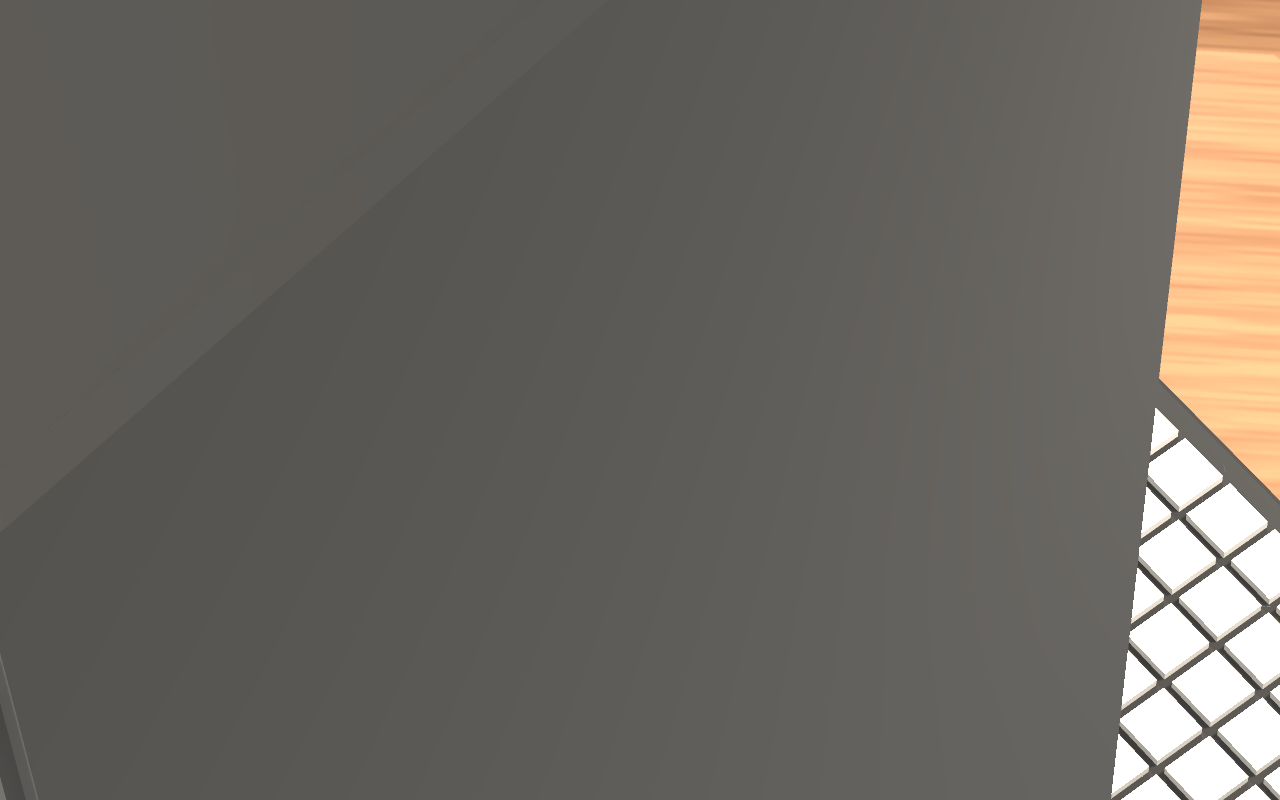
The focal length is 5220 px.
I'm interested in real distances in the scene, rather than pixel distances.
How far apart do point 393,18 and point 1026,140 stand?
20.9cm

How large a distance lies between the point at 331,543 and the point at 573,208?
0.069 metres

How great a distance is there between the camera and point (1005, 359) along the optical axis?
41.93 inches

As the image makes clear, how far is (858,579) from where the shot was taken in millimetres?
1076

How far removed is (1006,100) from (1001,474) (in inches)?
5.67

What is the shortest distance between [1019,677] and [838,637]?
121 mm

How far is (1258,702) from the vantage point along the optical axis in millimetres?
1423

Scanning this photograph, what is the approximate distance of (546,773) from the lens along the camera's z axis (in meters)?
1.007

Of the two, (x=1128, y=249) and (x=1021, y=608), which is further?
(x=1021, y=608)

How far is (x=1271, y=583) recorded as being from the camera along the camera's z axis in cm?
144.3

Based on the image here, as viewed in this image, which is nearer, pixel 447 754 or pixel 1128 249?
pixel 447 754

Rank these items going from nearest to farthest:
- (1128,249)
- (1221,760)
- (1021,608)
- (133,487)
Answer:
(133,487) → (1128,249) → (1021,608) → (1221,760)

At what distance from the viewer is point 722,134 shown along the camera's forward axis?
35.09 inches

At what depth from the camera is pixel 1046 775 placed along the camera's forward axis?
1261 millimetres

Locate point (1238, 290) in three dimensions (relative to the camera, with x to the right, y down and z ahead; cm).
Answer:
(17.4, -3.2, 151.5)

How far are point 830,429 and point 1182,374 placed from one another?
1.644ft

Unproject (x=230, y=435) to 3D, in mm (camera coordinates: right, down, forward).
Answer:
(-64, 6, 817)

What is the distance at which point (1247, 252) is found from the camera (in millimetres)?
1521

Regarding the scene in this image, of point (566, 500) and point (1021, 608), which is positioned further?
point (1021, 608)

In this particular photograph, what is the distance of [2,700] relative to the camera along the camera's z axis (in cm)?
81.8

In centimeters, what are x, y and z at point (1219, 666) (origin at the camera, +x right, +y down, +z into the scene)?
(15.9, 7.3, 143.0)

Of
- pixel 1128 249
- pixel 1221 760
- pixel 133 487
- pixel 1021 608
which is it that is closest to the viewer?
pixel 133 487
